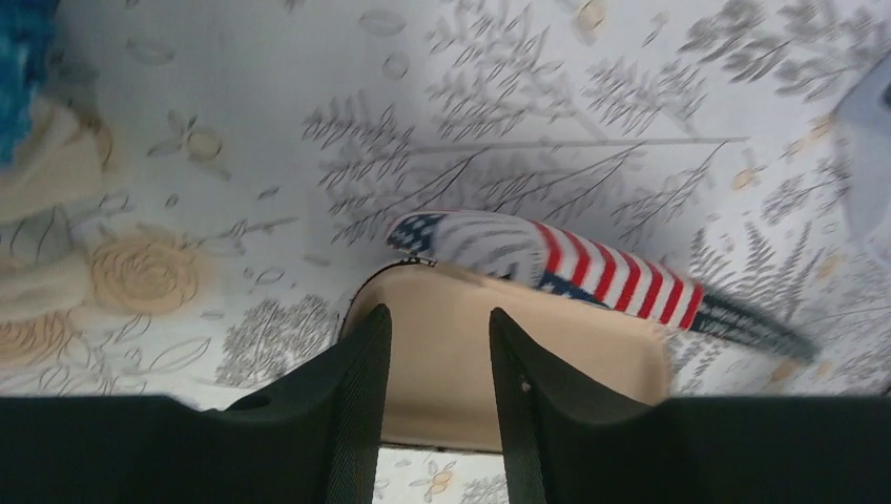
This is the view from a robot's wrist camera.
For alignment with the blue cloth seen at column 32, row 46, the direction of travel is left.
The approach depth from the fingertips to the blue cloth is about 0.007 meters.
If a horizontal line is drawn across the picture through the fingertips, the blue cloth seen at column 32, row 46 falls above it.
